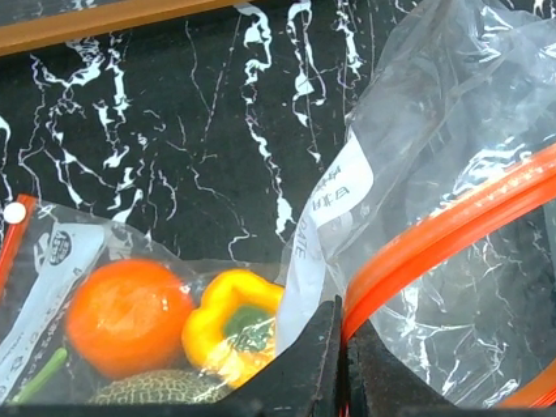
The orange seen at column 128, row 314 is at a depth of 29.2 cm.
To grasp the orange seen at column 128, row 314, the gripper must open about 6.8 cm.
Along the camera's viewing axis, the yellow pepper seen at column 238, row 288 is 29.9 cm out.
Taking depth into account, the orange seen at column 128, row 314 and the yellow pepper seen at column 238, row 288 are 6.4 cm apart.
